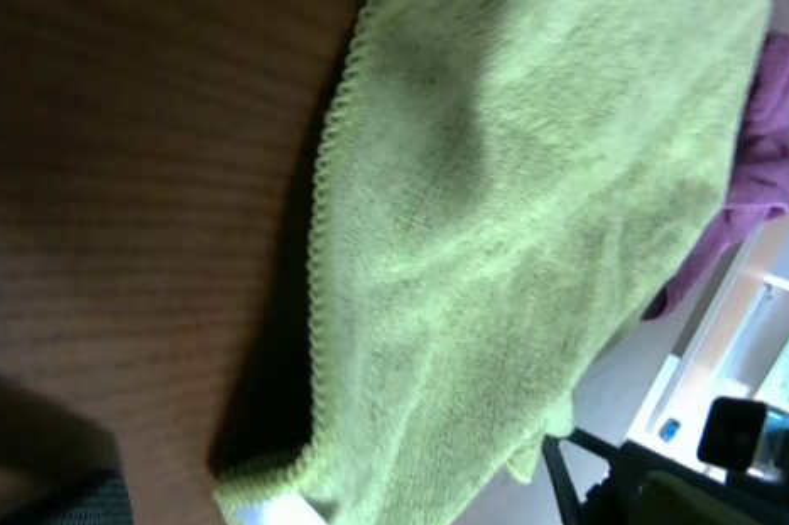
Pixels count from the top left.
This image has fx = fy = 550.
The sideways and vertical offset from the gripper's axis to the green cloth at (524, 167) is 4 centimeters right and 4 centimeters up.
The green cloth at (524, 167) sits 14 centimeters from the camera.
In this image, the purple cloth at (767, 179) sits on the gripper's right.
